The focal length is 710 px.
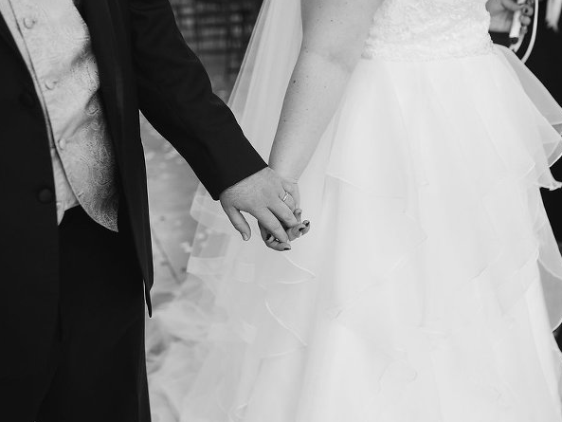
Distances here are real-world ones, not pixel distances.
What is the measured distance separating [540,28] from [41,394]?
296 centimetres

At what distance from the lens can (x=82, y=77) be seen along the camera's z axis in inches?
50.6

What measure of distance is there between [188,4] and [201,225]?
34.3 feet

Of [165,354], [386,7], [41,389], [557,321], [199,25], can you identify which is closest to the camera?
[41,389]

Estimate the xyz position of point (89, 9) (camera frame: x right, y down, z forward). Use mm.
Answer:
(-339, -357, 1259)

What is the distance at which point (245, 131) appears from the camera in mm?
2187

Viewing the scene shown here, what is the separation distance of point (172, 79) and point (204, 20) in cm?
1018

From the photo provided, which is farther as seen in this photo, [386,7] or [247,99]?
[247,99]

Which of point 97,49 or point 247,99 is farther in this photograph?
point 247,99

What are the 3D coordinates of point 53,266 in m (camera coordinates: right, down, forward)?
(-0.40, 0.10, 1.26)

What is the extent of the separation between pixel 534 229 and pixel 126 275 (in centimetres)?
114

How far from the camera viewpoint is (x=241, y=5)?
917 centimetres

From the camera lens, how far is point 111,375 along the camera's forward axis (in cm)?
155

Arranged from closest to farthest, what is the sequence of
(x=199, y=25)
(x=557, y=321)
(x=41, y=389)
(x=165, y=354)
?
(x=41, y=389)
(x=557, y=321)
(x=165, y=354)
(x=199, y=25)

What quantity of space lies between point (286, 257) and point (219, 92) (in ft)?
18.8

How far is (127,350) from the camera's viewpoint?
157cm

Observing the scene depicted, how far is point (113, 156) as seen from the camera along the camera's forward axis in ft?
4.55

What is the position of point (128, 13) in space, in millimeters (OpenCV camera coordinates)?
(-306, -395, 1426)

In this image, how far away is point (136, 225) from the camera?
1412 millimetres

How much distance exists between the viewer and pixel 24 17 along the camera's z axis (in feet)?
3.85

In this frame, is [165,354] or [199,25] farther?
[199,25]

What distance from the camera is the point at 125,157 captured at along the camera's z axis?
1.36m

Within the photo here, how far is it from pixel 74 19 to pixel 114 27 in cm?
10
